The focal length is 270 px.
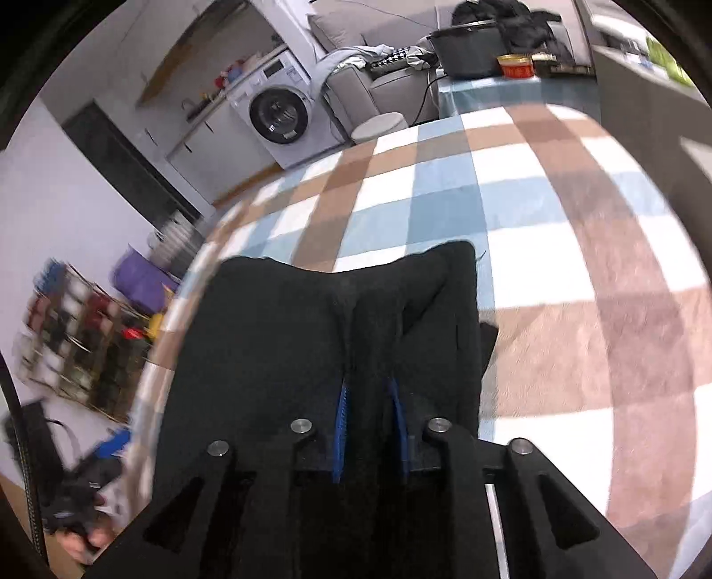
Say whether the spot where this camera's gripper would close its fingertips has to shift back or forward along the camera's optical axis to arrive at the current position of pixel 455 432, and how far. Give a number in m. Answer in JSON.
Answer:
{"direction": "back", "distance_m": 0.057}

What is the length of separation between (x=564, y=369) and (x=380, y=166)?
0.995 feet

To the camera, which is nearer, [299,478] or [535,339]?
[299,478]

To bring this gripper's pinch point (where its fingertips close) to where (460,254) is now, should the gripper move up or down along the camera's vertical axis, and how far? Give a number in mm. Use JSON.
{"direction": "up", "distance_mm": 71}

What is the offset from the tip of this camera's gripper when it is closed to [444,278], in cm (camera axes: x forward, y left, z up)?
(3.2, -4.7, 5.4)

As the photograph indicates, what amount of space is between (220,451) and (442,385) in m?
0.100

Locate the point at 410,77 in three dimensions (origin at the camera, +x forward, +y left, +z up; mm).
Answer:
(1110, -248, 1286)

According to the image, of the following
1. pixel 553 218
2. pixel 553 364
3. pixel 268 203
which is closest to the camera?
pixel 553 364

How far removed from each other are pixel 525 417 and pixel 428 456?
0.273 feet

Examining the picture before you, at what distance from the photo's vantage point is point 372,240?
0.244 meters

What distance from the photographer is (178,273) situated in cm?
147.1

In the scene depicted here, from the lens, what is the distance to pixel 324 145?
1.831 metres

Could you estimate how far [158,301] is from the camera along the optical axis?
1373 millimetres

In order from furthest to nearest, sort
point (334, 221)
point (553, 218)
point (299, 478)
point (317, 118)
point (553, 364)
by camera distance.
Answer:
1. point (317, 118)
2. point (334, 221)
3. point (553, 218)
4. point (553, 364)
5. point (299, 478)

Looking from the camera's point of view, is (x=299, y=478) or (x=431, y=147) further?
(x=431, y=147)

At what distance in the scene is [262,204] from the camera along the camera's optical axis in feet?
1.446

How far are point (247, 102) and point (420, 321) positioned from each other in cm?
232.3

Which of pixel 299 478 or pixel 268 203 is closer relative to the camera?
pixel 299 478

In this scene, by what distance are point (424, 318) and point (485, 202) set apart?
0.129 m

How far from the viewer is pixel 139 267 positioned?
1.270 meters

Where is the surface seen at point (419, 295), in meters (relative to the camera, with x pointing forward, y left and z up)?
(0.156, -0.031, 0.007)

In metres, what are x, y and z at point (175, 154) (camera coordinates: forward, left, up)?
(2.070, 2.051, 1.651)

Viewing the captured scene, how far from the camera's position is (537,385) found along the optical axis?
0.398ft

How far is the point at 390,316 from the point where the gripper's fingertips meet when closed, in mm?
38

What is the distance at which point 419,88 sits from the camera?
45.41 inches

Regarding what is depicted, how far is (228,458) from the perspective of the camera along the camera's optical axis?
6.1 cm

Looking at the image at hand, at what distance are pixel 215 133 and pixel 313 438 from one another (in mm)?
2788
